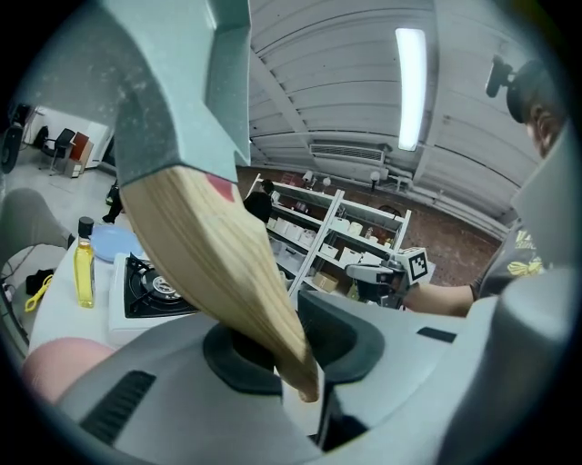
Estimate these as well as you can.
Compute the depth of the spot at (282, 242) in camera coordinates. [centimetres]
209 cm

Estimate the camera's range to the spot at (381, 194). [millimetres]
2129 mm

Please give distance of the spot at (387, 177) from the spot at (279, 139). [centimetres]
238 cm

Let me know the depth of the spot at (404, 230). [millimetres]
1354 mm

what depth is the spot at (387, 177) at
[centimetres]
191 cm

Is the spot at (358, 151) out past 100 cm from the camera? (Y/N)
Y

